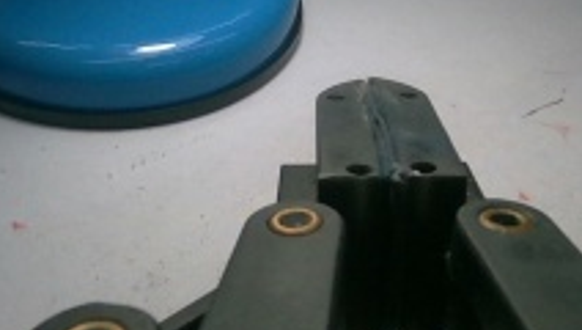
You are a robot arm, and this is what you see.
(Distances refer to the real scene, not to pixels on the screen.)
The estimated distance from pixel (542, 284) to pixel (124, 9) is 178 mm.
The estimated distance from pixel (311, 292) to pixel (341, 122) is 42 mm.
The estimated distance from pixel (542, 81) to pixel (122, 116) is 166 mm.
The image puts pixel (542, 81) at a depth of 242 mm.
